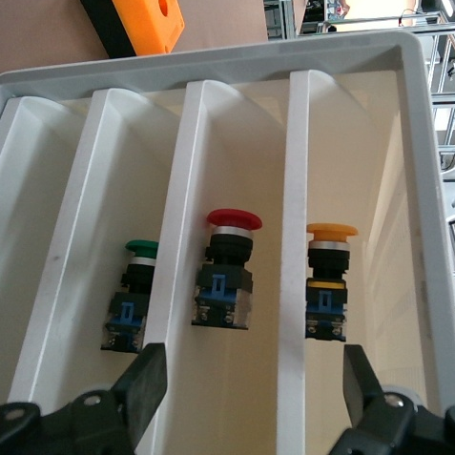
**Question:** Sliding the red button seen at (228, 274) straight sideways in the image until it meets the green button seen at (134, 299), which direction would it travel: right or left?
**Answer:** Left

**Question:** A point one quarter of the way from the orange-capped button seen at (330, 274) toward the red button seen at (228, 274) lies on which side of the orange-capped button seen at (330, 274), left or right?
**Answer:** Left

**Question:** From the viewpoint of someone standing in front of the camera but facing toward the lens, on which side, left or right, does the green button seen at (134, 299) sit relative to the orange-capped button seen at (330, 274)?
**Answer:** Right

